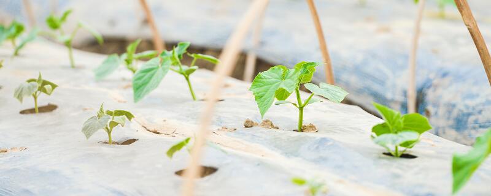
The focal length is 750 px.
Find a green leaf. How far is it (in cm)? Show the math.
Position in the image: (272, 85)
Edge pixels: (255, 100), (293, 69)
Span in the image = sqrt((293 - 255)^2 + (100 - 69)^2) = 49 px
Physical span: about 8.0 cm
Distance = focal length * physical span / span in the image = 750 * 8.0 / 49 = 122.4 cm
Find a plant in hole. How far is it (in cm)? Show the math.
Position in the image: (291, 84)
Edge pixels: (250, 86), (347, 94)
Span in the image = sqrt((347 - 250)^2 + (94 - 86)^2) = 97 px
Physical span: about 16.0 cm
Distance = focal length * physical span / span in the image = 750 * 16.0 / 97 = 123.7 cm
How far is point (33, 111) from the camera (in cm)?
146.7
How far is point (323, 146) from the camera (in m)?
1.171
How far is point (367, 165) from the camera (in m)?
1.101
